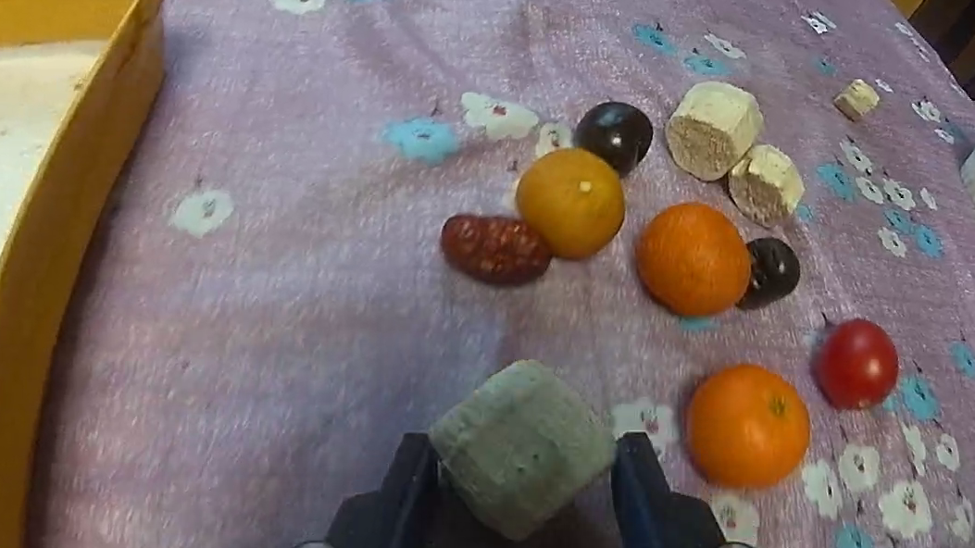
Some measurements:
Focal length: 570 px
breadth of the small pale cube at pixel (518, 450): 0.031 metres
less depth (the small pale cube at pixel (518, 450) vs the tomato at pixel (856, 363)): The small pale cube
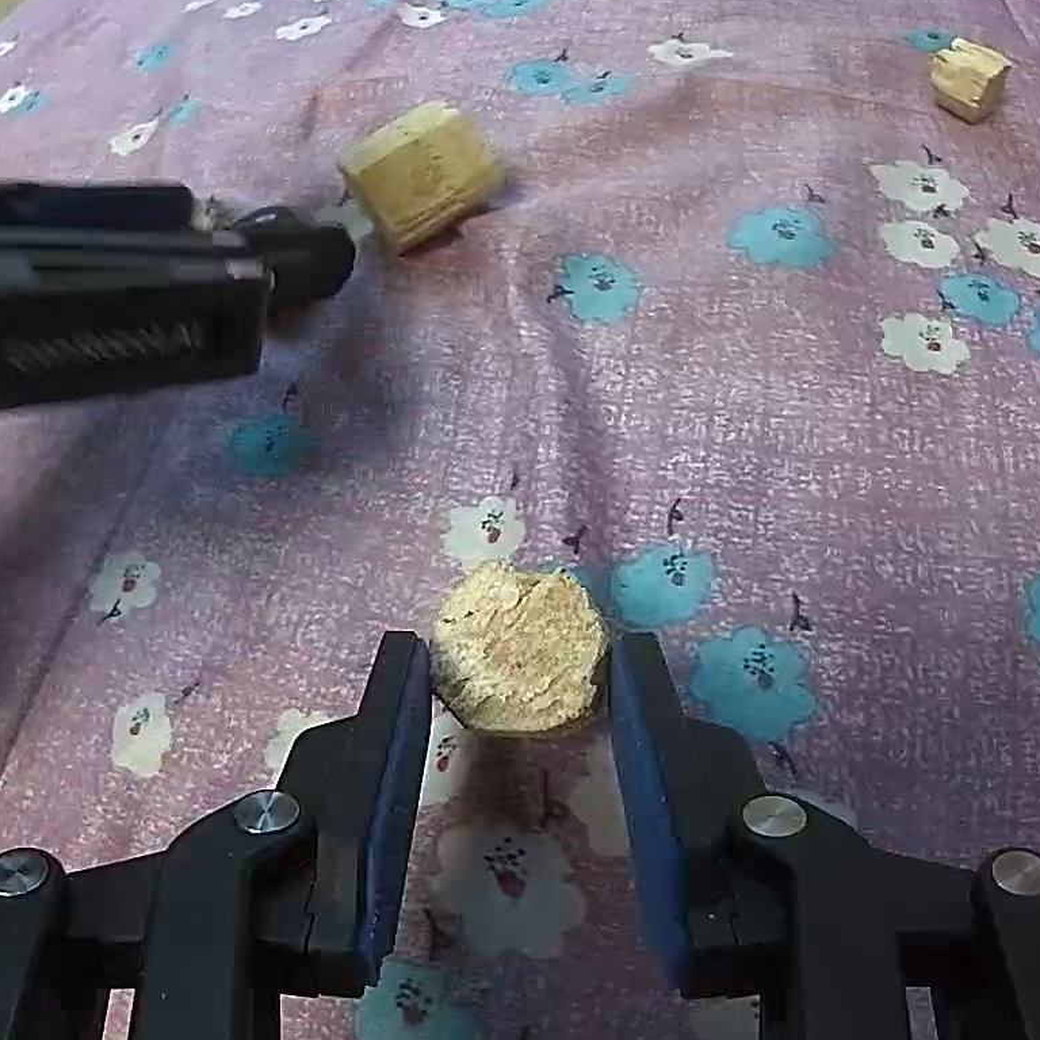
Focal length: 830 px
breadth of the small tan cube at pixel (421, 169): 0.035 metres
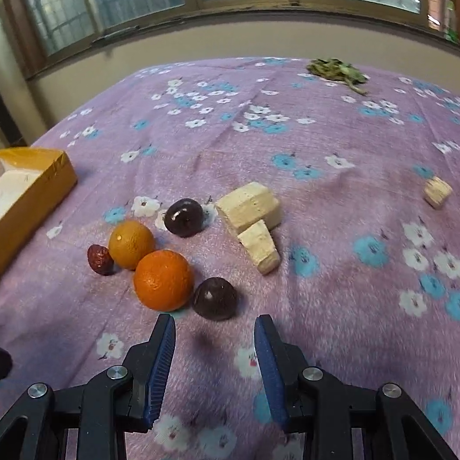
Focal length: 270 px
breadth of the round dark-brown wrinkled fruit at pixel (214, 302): 0.023 metres
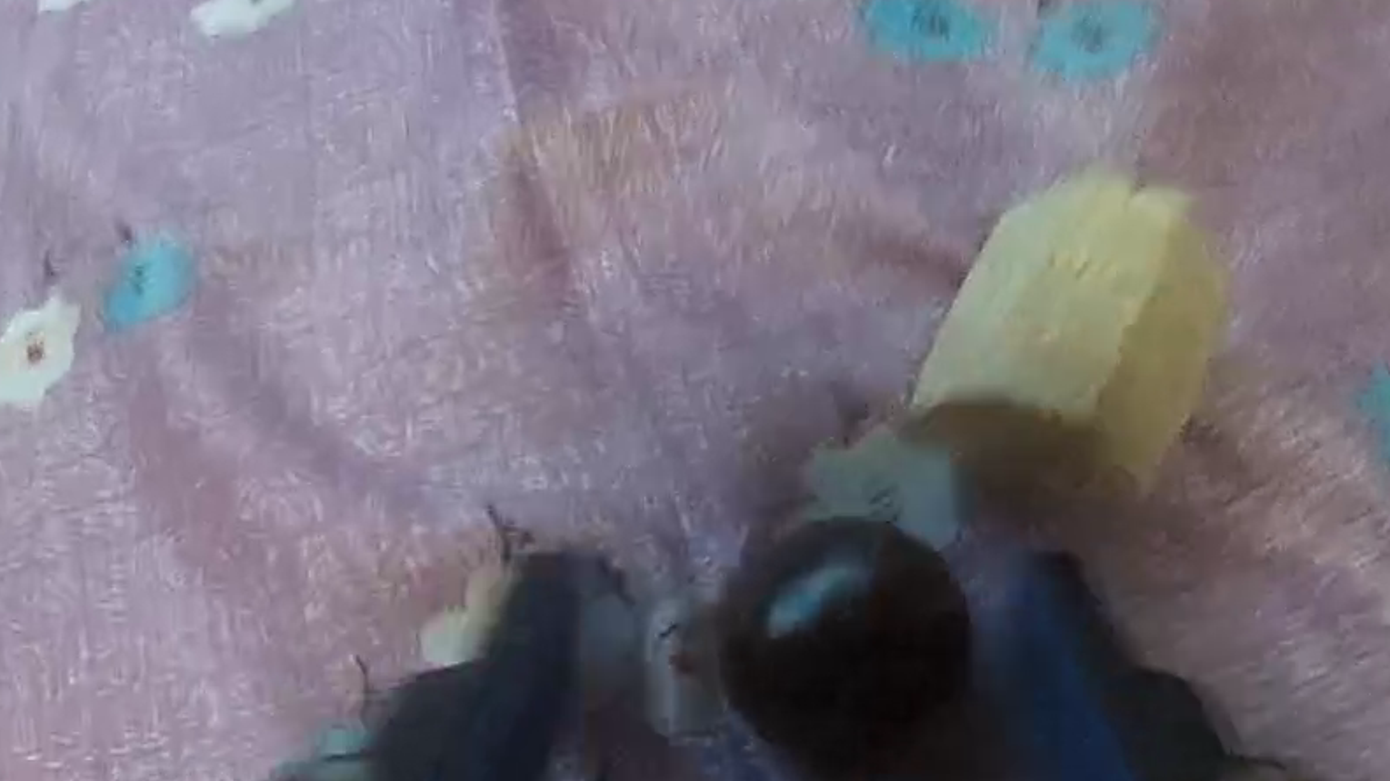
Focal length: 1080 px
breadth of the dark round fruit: 0.027 metres
